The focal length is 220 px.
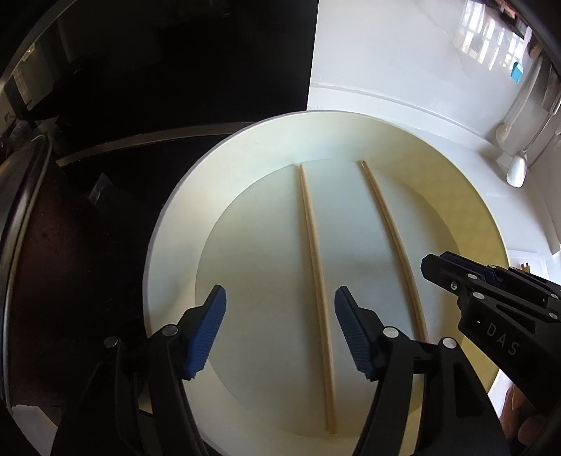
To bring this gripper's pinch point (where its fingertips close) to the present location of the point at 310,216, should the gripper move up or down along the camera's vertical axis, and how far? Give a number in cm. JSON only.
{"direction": "up", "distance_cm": 5.0}

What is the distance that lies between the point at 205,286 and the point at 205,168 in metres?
0.088

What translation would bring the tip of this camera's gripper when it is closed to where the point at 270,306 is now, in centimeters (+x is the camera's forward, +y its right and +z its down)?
(2.0, -0.7, 1.7)

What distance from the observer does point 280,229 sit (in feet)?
0.584

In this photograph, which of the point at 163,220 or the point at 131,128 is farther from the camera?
the point at 131,128

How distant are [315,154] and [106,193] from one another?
223 millimetres

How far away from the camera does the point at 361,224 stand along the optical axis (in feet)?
0.600

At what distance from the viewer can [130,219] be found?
157 mm

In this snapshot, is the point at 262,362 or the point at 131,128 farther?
the point at 131,128

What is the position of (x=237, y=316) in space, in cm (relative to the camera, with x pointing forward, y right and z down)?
(14.6, -3.1, 5.9)

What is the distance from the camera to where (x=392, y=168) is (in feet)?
0.667

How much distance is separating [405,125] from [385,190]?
0.219 metres

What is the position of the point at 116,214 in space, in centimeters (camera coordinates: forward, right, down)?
(15.8, -15.4, -1.9)

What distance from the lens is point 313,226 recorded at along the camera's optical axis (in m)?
0.179

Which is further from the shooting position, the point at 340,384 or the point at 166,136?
the point at 166,136

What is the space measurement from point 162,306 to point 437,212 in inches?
10.48

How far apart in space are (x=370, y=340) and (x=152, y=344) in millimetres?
84

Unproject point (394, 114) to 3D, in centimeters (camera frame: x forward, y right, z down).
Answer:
(29.6, 19.8, -21.0)

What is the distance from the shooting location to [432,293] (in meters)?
0.155

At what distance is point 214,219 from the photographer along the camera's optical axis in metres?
0.174

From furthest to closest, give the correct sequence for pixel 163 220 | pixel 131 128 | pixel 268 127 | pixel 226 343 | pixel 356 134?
1. pixel 131 128
2. pixel 356 134
3. pixel 268 127
4. pixel 226 343
5. pixel 163 220

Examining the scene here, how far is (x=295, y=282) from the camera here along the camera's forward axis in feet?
0.521

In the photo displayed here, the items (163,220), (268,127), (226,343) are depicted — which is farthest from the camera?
(268,127)

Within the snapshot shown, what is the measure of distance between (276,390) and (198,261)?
0.115 metres

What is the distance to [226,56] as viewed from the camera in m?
0.175

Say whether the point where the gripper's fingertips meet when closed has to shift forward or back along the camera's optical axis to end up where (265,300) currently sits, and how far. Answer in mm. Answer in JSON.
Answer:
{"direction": "forward", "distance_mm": 22}

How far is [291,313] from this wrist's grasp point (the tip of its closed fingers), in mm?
30
